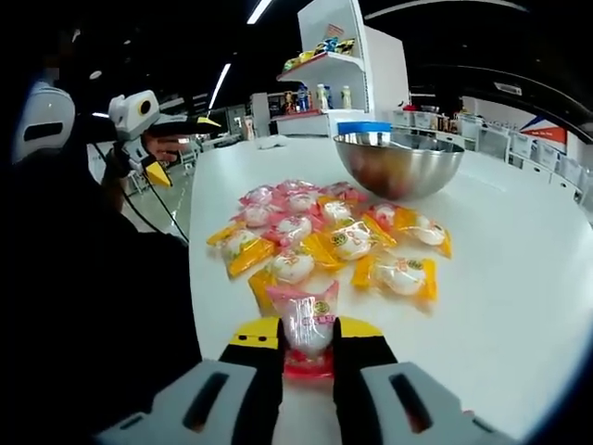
distant one of the point at (309, 275), the point at (432, 182): the point at (432, 182)
distant one of the point at (333, 298), the point at (432, 222): the point at (432, 222)
distant one of the point at (443, 329), the point at (462, 199): the point at (462, 199)
